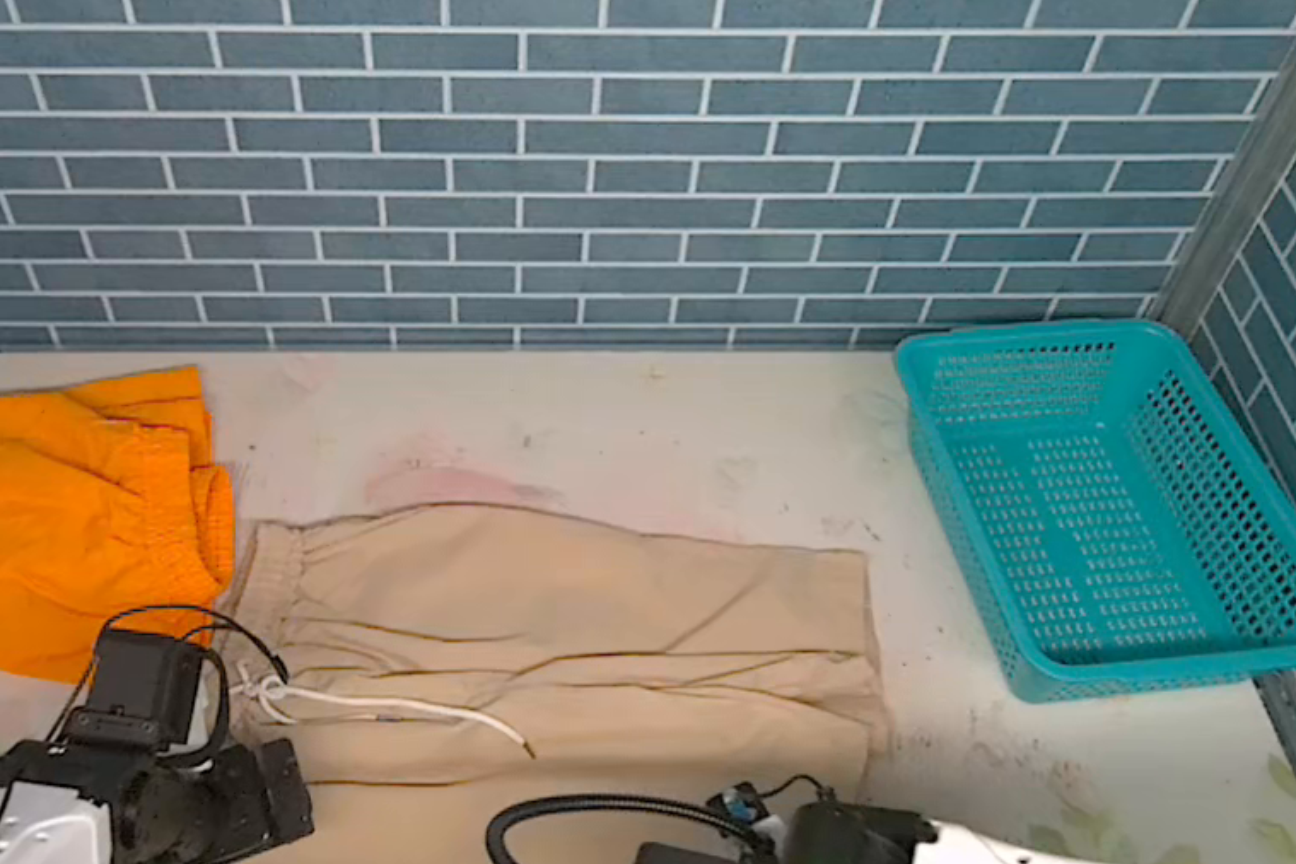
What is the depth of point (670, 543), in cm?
109.2
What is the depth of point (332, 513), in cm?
111.7
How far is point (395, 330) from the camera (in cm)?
127.6
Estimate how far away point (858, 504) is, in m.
1.14
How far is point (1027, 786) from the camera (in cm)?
95.8
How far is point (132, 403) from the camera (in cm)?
117.6
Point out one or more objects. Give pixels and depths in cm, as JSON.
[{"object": "teal plastic basket", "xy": [1112, 538], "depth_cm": 110.7}]
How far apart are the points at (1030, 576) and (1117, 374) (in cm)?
21.9
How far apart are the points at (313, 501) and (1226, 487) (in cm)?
78.0
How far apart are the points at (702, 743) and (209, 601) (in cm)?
42.1
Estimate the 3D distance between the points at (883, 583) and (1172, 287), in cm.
44.6
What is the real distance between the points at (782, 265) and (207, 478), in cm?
57.6
